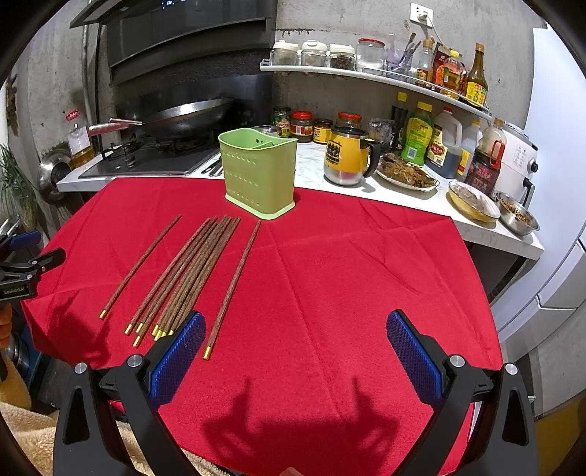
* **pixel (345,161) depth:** 46.1 cm
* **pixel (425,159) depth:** 70.3 cm
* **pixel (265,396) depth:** 19.2 cm
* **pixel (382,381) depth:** 20.4 cm
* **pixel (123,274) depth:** 28.6 cm
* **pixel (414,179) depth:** 52.1 cm
